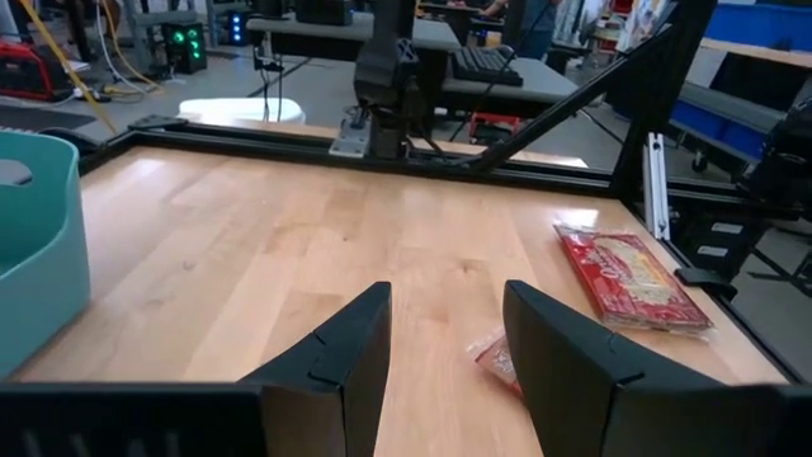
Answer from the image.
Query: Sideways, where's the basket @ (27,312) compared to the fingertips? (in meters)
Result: 0.249 meters to the left, approximately.
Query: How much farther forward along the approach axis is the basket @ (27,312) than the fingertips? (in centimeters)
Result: Roughly 12.4 centimeters.
